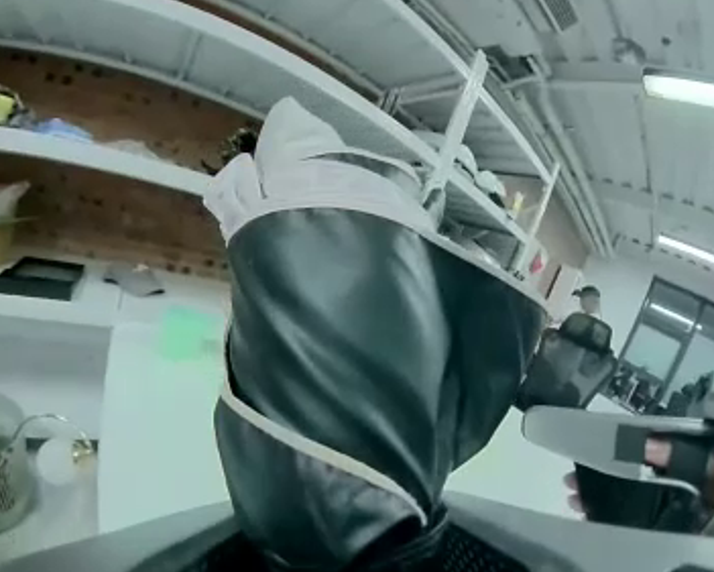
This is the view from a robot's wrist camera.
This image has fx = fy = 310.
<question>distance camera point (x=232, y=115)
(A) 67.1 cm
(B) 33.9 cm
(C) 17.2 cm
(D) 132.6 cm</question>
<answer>D</answer>
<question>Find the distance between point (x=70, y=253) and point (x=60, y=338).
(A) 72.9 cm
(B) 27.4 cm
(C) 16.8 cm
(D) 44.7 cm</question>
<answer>A</answer>
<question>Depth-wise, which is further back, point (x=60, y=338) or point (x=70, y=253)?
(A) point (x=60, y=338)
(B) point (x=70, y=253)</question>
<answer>B</answer>
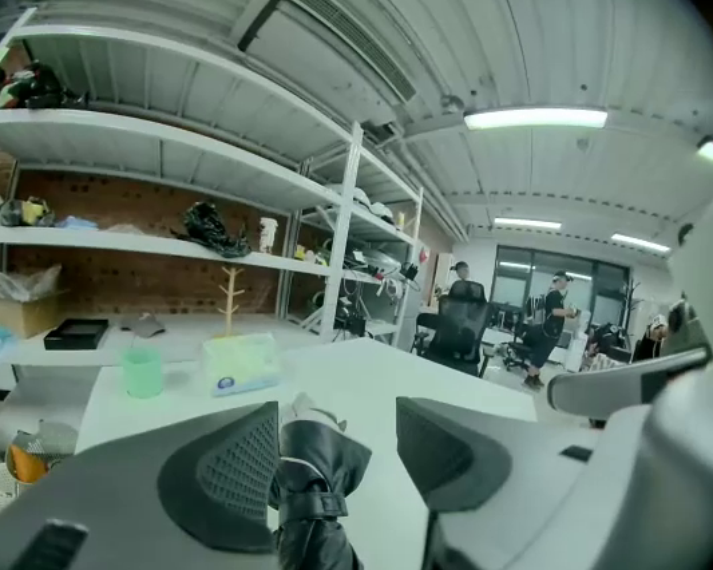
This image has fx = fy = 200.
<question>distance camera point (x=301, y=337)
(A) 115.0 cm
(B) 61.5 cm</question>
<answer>A</answer>
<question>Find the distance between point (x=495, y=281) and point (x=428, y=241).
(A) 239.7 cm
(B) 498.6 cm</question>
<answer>A</answer>
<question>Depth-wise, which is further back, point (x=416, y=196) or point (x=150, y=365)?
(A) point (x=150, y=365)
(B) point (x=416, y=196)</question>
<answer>B</answer>
